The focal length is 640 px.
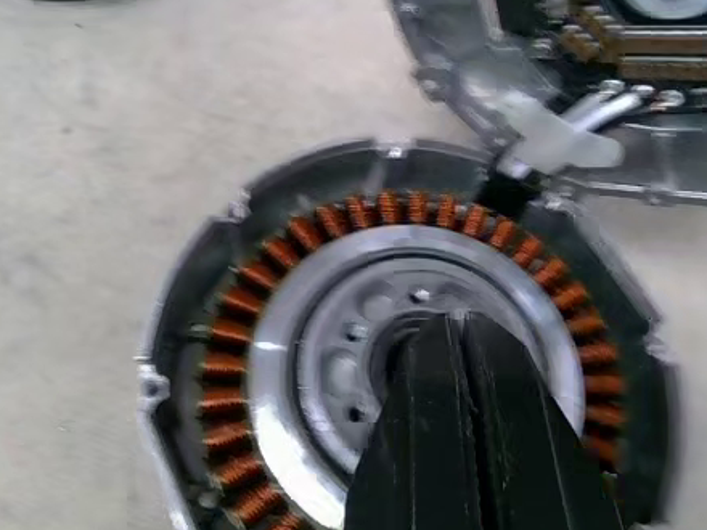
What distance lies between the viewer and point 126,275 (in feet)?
0.450

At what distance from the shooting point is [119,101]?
0.156 meters

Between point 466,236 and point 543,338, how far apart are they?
25 millimetres

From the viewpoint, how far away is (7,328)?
0.129m

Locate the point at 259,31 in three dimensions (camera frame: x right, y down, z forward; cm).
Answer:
(-2.5, -6.4, 17.2)

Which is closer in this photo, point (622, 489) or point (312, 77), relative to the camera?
point (622, 489)

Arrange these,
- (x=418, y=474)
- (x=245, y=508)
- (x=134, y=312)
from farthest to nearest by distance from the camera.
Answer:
(x=134, y=312), (x=245, y=508), (x=418, y=474)

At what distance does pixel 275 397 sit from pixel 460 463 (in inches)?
1.89

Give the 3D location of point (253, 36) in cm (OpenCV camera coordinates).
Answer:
(-2.7, -6.2, 17.1)

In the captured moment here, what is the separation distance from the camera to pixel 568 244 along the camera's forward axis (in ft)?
0.418

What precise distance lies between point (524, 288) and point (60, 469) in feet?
0.305

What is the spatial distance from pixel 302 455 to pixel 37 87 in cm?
11.3

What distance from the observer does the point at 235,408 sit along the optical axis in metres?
0.108

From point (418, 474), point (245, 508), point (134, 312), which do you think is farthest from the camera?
point (134, 312)

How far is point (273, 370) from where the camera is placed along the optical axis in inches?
4.27

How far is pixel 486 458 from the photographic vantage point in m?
0.067

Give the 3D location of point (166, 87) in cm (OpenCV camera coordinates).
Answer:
(-4.7, -4.5, 16.0)

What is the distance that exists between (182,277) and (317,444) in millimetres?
36

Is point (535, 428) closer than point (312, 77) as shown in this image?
Yes

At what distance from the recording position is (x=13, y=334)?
129 millimetres

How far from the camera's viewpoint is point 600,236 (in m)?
0.124

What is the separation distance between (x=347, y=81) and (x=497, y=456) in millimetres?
123

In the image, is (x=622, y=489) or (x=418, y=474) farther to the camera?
(x=622, y=489)
